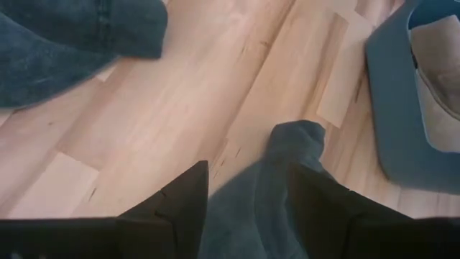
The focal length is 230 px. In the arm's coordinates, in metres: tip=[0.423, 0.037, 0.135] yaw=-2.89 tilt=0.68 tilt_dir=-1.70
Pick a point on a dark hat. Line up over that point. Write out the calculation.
Dark hat: pixel (65, 36)
Where the gripper would land: (198, 183)
Offset right in the picture ≈ -0.131 m
Offset up in the picture ≈ 0.124 m
Picture right, in the arm's axes = (cos(yaw), sin(yaw)) = (cos(-2.89), sin(-2.89)) = (-0.969, -0.249)
Picture up, in the arm's axes = (-sin(yaw), cos(yaw)) = (0.249, -0.969)
Move = offset right * picture right + offset up * picture up = -0.131 * (-0.969, -0.249) + 0.124 * (0.249, -0.969) = (0.158, -0.088) m
Target = tip + move = (0.423, 0.037) + (0.158, -0.088) = (0.581, -0.051) m
Length of the move = sqrt(0.158^2 + (-0.088)^2) = 0.181 m
Lined up before moving (within 0.02 m)? 0.181 >= 0.02, so no
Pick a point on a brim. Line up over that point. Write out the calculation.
Brim: pixel (45, 67)
Where the gripper would land: (198, 183)
Offset right in the picture ≈ -0.150 m
Offset up in the picture ≈ 0.100 m
Picture right, in the arm's axes = (cos(yaw), sin(yaw)) = (cos(-2.89), sin(-2.89)) = (-0.969, -0.249)
Picture up, in the arm's axes = (-sin(yaw), cos(yaw)) = (0.249, -0.969)
Move = offset right * picture right + offset up * picture up = -0.150 * (-0.969, -0.249) + 0.100 * (0.249, -0.969) = (0.170, -0.060) m
Target = tip + move = (0.423, 0.037) + (0.170, -0.060) = (0.593, -0.023) m
Length of the move = sqrt(0.170^2 + (-0.060)^2) = 0.180 m
Lined up before moving (within 0.02 m)? 0.180 >= 0.02, so no
